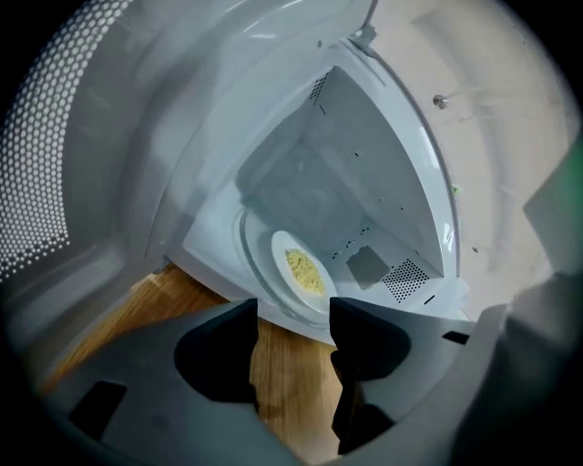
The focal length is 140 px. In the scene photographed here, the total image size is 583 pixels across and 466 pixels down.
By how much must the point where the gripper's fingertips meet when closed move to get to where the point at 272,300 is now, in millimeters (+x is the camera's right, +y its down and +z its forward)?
(-30, 19, 26)

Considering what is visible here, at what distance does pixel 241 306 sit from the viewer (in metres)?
0.075

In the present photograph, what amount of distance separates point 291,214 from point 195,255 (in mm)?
254

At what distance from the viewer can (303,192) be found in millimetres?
317

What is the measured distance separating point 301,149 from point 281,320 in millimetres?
316

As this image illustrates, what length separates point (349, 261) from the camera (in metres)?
0.323

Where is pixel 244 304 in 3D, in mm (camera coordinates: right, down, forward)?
(-30, 45, 78)

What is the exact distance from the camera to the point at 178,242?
95 millimetres

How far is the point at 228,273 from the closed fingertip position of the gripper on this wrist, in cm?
7.2

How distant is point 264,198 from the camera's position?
0.309m

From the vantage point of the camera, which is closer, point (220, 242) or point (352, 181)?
point (220, 242)

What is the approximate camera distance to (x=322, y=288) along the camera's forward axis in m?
0.212

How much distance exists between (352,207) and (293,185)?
0.160 metres

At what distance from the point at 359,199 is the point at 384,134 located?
0.247 m

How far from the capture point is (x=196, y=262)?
0.354 feet

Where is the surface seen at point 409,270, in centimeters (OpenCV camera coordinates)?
(19.9, 6.5, 19.1)

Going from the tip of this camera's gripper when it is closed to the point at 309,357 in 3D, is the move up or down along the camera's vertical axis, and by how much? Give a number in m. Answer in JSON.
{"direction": "down", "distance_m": 0.128}

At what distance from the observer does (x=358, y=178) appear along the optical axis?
0.804ft

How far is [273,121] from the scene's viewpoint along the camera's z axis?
0.239ft

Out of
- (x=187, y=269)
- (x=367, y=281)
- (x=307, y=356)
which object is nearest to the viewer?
(x=187, y=269)

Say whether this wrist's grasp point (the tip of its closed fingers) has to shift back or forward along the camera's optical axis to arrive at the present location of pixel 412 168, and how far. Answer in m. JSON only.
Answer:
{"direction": "back", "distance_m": 0.028}

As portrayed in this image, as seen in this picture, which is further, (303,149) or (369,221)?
(369,221)

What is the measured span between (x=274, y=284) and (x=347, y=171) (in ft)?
0.822

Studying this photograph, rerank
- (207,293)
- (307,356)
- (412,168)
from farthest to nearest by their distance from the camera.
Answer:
(307,356), (207,293), (412,168)

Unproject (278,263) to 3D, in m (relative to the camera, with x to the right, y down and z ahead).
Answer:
(-0.019, 0.039, 0.173)

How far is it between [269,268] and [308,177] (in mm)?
232

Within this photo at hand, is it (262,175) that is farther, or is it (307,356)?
(262,175)
